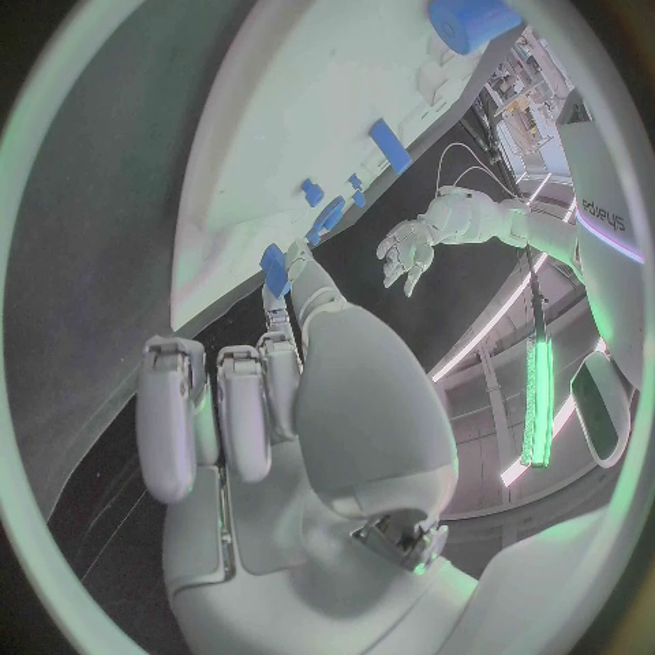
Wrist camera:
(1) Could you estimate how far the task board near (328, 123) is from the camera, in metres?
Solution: 0.070 metres
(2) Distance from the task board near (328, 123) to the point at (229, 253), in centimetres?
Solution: 10.9 centimetres
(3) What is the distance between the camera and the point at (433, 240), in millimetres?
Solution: 341 millimetres
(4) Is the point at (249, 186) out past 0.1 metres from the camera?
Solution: No
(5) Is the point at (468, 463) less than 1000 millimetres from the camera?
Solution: No
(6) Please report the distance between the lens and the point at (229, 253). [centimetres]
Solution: 13.8 centimetres
